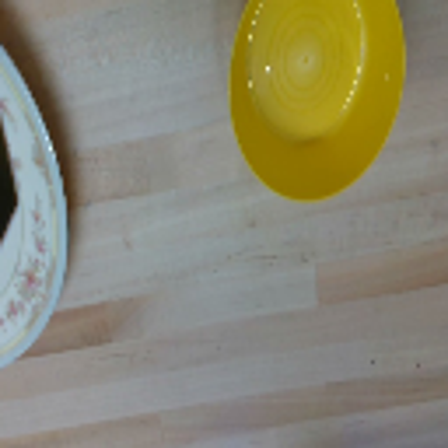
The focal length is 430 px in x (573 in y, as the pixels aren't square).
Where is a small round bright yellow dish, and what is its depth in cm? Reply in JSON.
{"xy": [316, 85], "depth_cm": 32.8}
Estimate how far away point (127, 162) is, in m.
0.350
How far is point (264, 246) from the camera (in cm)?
37.8
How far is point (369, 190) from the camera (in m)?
0.360
